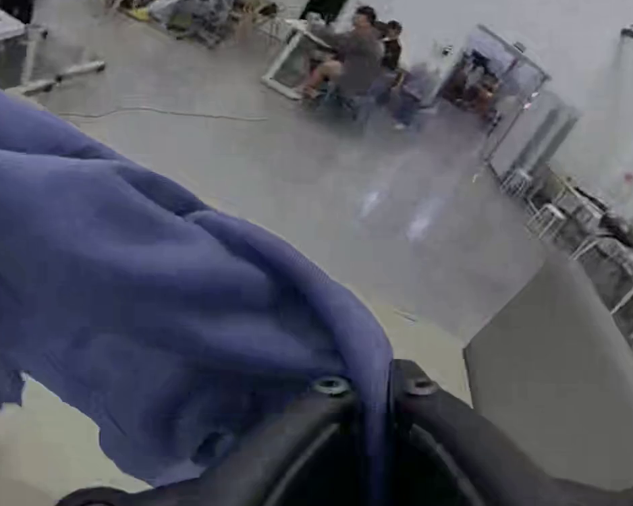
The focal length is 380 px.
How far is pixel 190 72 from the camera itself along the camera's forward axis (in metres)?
3.284

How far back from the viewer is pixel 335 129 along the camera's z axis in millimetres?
3974

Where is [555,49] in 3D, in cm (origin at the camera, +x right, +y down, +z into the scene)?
(418.3, -353.7, 520.4)

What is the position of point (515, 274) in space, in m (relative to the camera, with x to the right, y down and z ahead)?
(1.935, 0.262, 3.423)

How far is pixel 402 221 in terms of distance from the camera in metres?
3.092

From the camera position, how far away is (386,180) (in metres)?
3.612

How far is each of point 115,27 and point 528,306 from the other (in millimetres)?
4374

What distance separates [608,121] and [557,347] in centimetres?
746.8

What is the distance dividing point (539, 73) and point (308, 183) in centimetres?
561.4

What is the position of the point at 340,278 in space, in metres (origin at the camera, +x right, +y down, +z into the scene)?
(0.133, 0.149, 2.176)

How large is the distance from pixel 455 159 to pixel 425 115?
2.826 feet

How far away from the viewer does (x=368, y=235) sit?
2.686 meters

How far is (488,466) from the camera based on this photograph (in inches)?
3.44

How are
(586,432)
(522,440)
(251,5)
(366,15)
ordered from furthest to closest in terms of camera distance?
(251,5), (366,15), (522,440), (586,432)

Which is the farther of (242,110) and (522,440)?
(242,110)

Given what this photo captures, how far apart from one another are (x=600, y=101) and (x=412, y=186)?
16.759 feet

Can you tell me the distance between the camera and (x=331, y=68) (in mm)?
3484

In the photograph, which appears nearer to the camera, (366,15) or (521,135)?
(366,15)

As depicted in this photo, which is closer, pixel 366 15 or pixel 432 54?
pixel 366 15

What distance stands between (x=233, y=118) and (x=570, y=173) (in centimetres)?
673.6

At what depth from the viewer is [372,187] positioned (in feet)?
10.884

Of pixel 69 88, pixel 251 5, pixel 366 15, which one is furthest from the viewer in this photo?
pixel 251 5

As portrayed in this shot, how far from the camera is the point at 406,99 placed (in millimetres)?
5351
